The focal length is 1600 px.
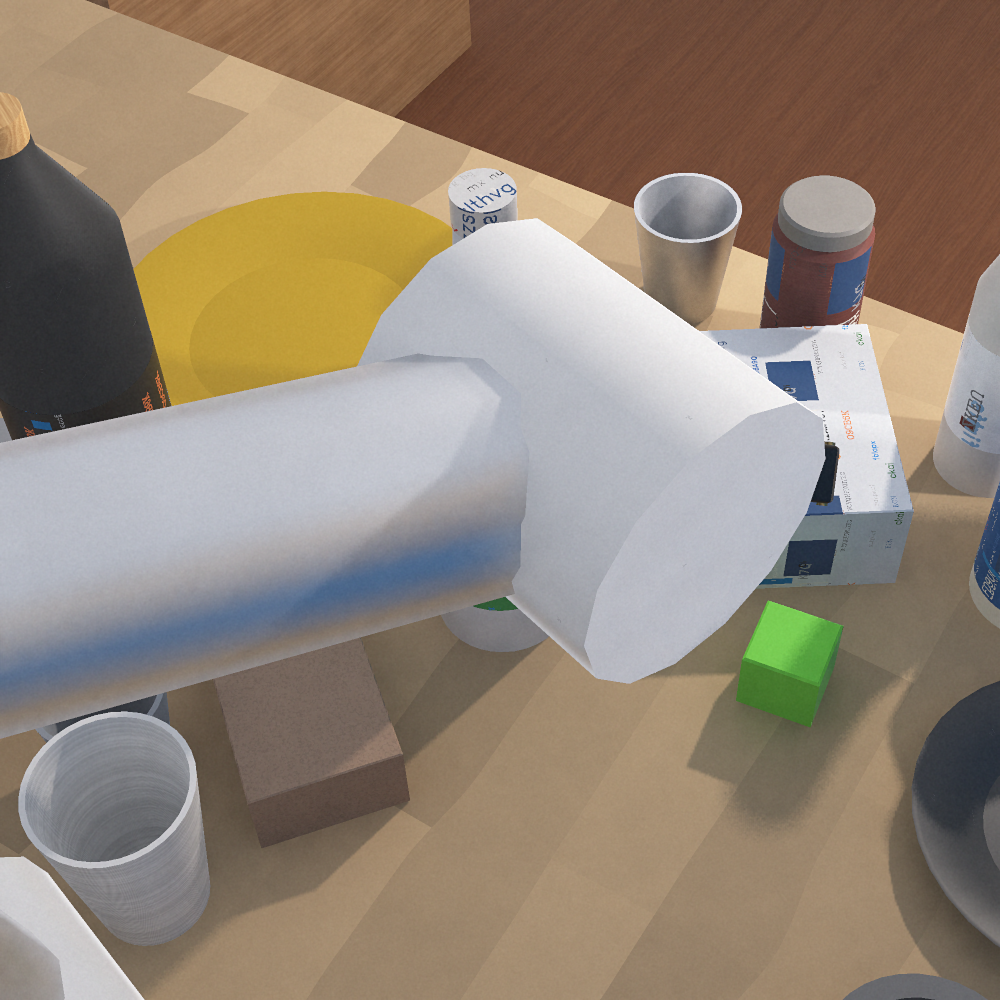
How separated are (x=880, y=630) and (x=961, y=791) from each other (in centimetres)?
11.2

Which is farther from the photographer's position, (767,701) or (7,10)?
(7,10)

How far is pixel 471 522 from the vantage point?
0.394 metres

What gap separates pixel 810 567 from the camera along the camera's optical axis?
0.913 meters

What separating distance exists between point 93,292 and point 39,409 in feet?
0.259

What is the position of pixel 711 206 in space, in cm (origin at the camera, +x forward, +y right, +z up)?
(105.1, 13.9, 19.3)

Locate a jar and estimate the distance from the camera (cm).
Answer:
(819, 254), 94.8 cm

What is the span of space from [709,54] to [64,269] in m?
2.256

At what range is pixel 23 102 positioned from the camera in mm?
1253

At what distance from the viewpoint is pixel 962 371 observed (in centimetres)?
91.7

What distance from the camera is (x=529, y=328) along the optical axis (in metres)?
0.410

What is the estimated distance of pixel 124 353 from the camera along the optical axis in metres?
0.817

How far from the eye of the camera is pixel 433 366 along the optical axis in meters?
0.408

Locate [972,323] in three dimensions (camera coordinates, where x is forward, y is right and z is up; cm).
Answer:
(89.2, 26.4, 9.8)

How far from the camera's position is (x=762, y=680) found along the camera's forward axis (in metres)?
0.853

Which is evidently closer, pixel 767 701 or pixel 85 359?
pixel 85 359

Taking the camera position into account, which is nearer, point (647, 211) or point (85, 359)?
point (85, 359)

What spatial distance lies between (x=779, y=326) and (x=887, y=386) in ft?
0.283
